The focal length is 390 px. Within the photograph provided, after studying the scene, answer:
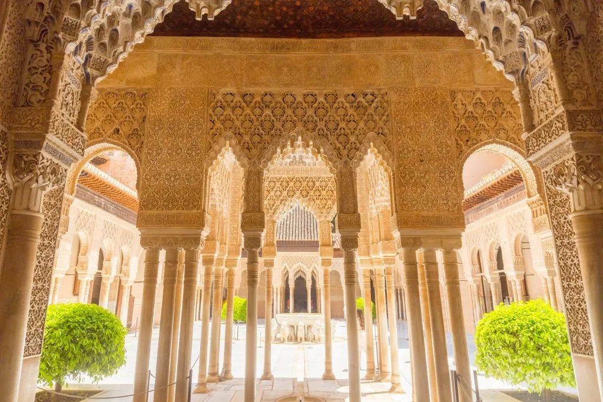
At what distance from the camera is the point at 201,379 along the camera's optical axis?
639cm

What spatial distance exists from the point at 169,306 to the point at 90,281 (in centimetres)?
811

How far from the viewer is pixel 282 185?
765 centimetres

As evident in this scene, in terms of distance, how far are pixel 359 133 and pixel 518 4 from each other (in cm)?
255

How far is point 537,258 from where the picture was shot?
28.4ft

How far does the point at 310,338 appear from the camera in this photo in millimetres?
12297

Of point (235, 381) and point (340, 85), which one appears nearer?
point (340, 85)

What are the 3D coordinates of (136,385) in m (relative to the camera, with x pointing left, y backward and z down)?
(1.86, -4.38, 2.07)

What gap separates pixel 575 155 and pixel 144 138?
446 cm

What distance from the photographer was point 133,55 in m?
5.18

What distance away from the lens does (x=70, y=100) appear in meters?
2.69

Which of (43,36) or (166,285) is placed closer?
(43,36)

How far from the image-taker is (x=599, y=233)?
7.54 feet

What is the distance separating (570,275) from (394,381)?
432 centimetres

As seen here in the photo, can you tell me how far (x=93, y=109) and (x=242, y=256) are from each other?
46.0ft

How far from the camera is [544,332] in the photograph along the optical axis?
4.71m

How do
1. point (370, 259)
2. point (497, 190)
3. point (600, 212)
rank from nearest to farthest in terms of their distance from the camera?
point (600, 212) < point (370, 259) < point (497, 190)

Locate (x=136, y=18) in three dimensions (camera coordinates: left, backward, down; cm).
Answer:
(133, -314, -147)

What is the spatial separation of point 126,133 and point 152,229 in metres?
1.29

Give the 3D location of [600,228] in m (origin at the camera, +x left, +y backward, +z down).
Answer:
(-1.77, -2.31, 0.16)

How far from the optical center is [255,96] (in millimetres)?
5129

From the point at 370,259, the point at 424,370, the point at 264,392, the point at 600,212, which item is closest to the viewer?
the point at 600,212

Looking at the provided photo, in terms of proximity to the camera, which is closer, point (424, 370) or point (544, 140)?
point (544, 140)
